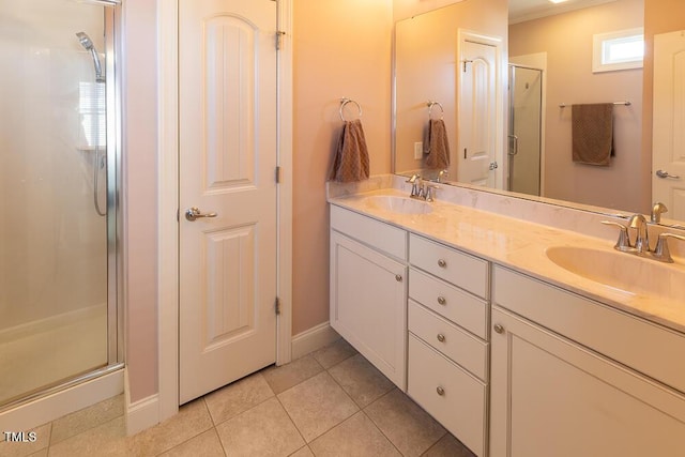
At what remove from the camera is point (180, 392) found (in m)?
1.75

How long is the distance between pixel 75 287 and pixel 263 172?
1.38 m

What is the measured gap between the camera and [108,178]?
191cm

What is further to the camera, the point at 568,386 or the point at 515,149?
the point at 515,149

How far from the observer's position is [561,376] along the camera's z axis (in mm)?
1051

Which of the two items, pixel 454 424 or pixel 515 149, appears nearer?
pixel 454 424

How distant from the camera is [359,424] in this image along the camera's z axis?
1.69 meters

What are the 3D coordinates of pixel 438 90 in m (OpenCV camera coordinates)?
(0.55, -0.79, 2.15)

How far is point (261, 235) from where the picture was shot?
194cm

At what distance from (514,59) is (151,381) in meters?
2.18

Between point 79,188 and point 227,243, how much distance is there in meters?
1.05

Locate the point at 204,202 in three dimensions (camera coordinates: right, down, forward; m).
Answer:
(-0.63, -0.12, 1.71)

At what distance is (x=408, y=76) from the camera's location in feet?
7.50

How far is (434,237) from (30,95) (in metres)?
2.20

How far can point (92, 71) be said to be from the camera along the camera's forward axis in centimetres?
201

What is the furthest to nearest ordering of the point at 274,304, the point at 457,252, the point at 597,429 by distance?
the point at 274,304 > the point at 457,252 > the point at 597,429

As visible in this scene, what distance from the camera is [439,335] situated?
1465mm

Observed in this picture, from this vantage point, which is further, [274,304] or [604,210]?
[274,304]

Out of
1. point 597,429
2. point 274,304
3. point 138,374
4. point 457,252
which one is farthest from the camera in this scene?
point 274,304

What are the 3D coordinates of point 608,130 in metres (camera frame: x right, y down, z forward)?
(1.02, -0.38, 1.44)

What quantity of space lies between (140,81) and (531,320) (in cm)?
165

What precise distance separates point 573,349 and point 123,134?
5.70 ft

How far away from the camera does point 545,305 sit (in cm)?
107
